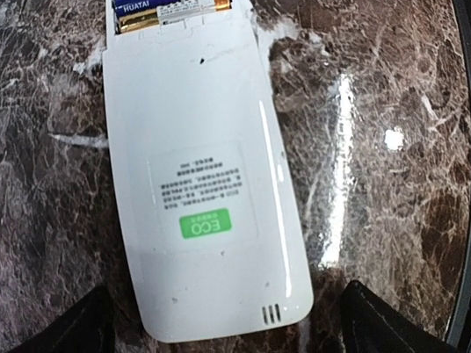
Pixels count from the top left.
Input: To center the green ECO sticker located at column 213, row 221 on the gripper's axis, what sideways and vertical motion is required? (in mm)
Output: left by 5 mm, up by 32 mm
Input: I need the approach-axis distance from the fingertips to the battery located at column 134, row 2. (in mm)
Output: 56 mm
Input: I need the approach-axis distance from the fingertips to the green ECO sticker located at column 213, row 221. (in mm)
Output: 6 mm
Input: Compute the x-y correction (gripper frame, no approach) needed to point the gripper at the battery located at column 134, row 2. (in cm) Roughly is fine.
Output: left by 4 cm, up by 9 cm
